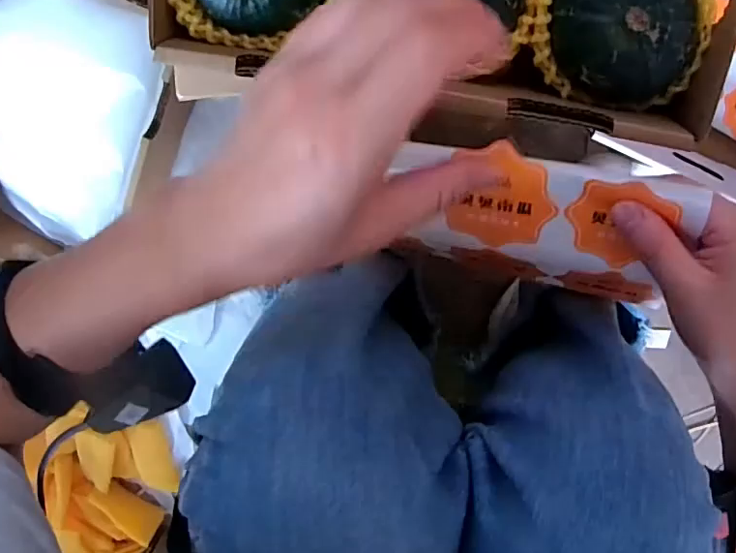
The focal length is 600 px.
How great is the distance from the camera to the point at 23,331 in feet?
0.771

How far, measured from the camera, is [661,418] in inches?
9.23

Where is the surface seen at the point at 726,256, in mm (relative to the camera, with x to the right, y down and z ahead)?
(164, -5, 239)

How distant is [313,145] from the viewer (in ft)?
0.625

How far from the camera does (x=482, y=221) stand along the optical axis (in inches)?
11.82

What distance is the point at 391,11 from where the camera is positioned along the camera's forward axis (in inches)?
7.26

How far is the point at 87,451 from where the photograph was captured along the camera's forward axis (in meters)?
0.775

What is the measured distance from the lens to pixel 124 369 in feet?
0.958

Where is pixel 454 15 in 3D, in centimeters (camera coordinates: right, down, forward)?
(2.9, -8.9, 18.9)

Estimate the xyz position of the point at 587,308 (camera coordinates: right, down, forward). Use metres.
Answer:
(0.134, 0.022, 0.350)

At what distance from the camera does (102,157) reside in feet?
1.973

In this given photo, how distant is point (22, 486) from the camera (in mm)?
253
